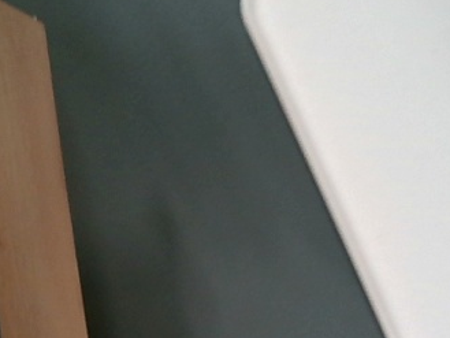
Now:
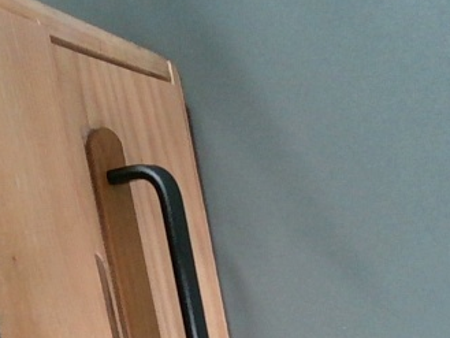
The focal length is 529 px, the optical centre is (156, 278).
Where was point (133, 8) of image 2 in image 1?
out of view
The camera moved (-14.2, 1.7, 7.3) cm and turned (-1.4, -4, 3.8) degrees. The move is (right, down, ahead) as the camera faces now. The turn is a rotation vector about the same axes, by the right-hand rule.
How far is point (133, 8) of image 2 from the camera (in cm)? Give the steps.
Match in image 1: out of view, so can't triangulate
Estimated depth ≈ 37.3 cm
